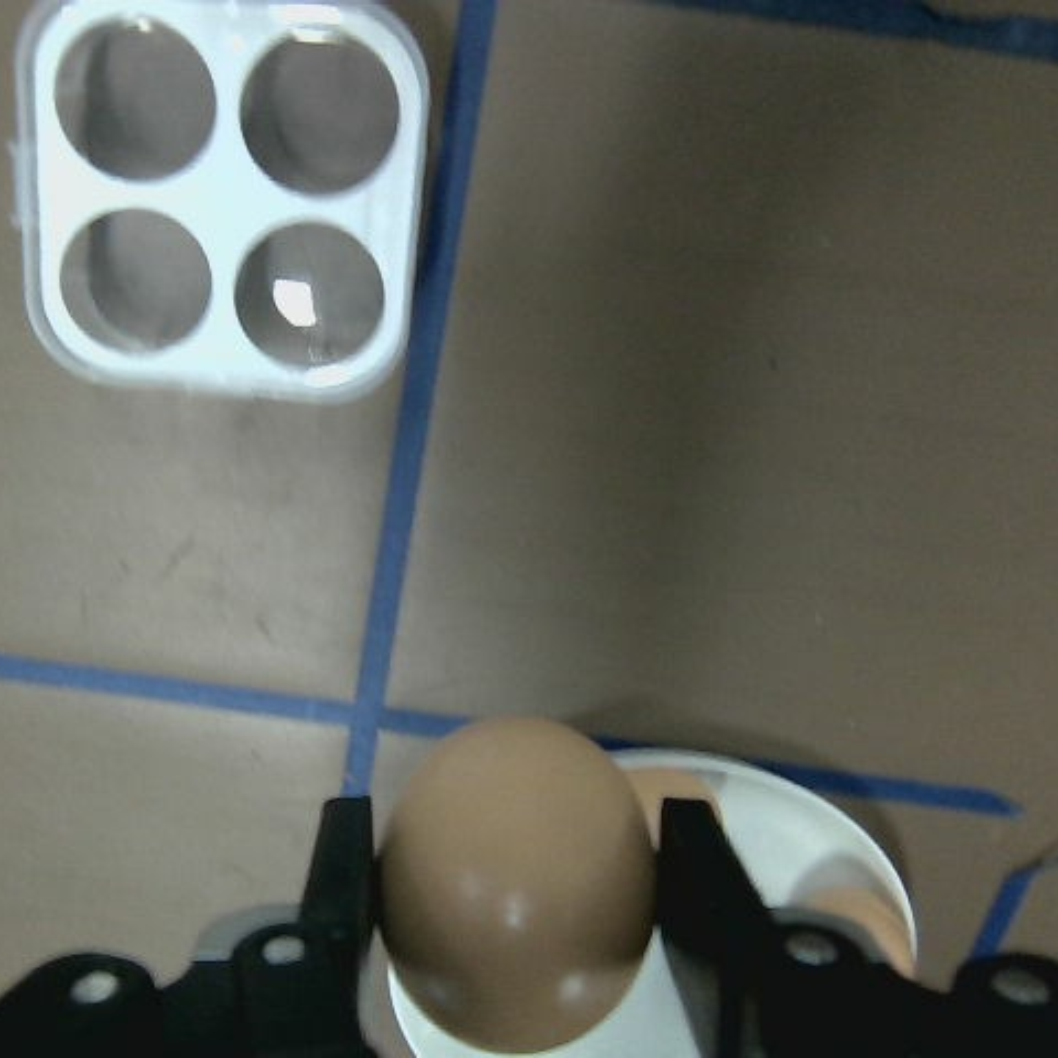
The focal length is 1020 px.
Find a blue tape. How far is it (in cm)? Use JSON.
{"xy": [461, 148], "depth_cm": 28.3}
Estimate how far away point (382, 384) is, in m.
0.31
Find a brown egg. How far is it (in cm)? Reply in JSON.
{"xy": [514, 854], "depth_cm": 13.1}
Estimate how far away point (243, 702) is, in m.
0.35
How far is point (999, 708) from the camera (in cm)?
33.6
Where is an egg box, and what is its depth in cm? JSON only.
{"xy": [221, 153], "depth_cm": 25.8}
